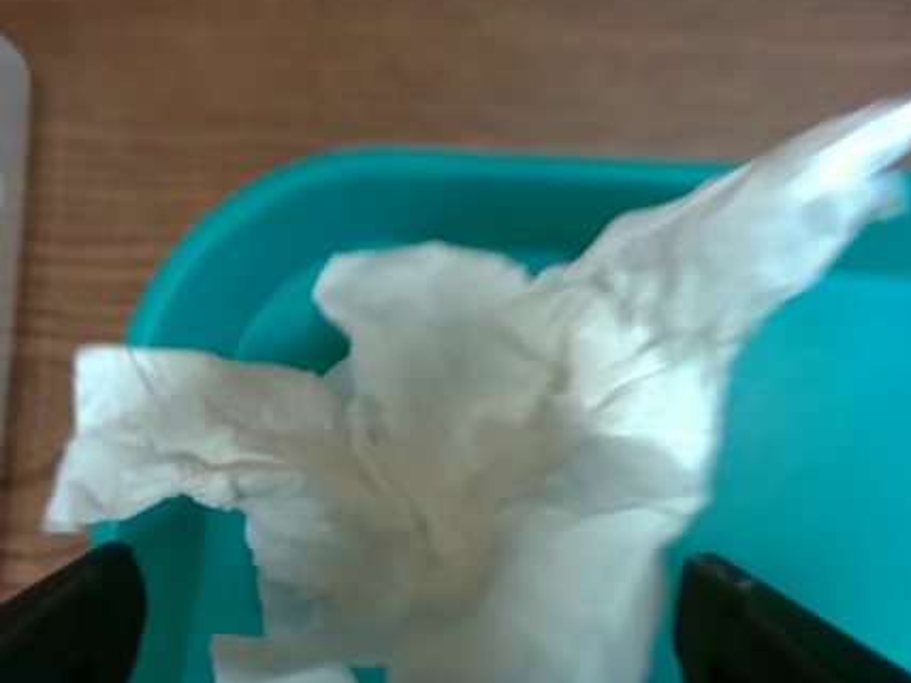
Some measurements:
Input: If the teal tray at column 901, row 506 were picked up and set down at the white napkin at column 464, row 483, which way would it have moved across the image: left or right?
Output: left
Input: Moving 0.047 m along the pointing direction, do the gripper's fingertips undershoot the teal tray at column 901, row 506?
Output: no
